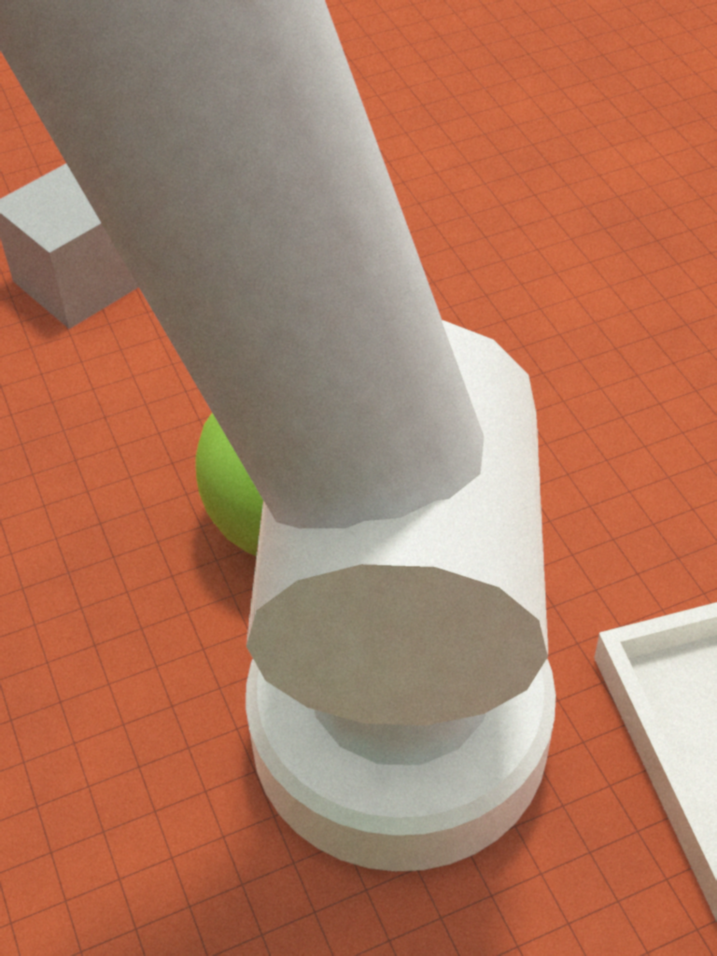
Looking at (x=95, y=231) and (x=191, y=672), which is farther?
(x=95, y=231)

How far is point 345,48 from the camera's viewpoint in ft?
2.429

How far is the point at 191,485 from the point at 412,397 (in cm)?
25.0

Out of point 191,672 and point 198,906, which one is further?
point 191,672

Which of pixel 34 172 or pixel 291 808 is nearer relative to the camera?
pixel 291 808

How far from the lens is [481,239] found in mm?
636

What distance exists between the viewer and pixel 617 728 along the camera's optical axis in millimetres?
469

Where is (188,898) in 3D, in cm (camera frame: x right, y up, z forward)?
(-5.5, -13.6, 43.3)

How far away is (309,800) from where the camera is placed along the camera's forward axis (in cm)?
41.9

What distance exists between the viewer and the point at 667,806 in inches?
17.55

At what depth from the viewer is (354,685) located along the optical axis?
0.362m

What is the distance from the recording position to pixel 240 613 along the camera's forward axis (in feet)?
1.649

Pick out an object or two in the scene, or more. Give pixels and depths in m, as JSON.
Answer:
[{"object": "block", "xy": [61, 248], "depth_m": 0.571}]

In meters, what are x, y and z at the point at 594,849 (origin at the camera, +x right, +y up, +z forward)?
(0.078, -0.122, 0.441)

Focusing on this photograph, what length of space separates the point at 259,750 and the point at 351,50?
0.447 metres

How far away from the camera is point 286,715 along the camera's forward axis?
43.5cm

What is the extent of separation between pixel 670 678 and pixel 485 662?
0.498 ft

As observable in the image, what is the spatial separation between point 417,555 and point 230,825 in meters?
0.171
